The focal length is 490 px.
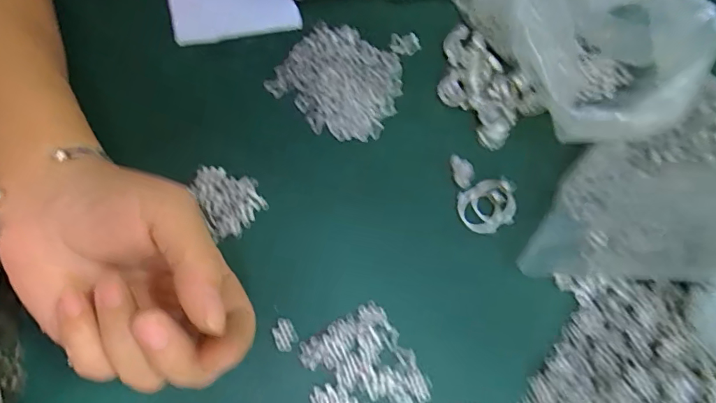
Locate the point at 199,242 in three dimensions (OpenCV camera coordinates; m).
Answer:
(-0.062, 0.016, 0.183)

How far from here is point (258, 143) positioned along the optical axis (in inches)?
11.16

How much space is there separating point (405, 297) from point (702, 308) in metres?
0.15

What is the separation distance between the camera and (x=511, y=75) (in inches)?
11.75

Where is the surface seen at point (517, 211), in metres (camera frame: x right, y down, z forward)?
(0.089, 0.006, 0.283)

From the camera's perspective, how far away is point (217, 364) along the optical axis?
0.573 feet

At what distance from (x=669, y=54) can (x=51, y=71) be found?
308 mm

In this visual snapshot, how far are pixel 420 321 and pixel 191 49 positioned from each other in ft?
0.70

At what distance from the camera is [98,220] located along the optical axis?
18.3 centimetres

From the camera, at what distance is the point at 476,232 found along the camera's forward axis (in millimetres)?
283

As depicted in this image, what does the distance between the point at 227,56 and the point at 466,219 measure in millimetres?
171

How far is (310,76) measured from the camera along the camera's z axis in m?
0.28

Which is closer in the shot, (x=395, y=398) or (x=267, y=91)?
(x=395, y=398)

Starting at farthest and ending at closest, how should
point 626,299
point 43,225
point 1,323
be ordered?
point 626,299, point 1,323, point 43,225

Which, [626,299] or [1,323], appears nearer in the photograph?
[1,323]

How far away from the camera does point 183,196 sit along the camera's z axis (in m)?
0.19

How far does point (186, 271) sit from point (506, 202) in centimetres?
18.4

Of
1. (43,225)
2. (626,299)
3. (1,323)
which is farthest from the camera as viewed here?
(626,299)

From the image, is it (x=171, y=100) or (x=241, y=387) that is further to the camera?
(x=171, y=100)

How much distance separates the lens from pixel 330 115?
28.1 centimetres

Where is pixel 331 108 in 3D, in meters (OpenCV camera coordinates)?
(-0.016, -0.053, 0.279)

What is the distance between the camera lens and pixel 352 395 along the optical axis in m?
0.25

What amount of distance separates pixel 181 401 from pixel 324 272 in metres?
0.11
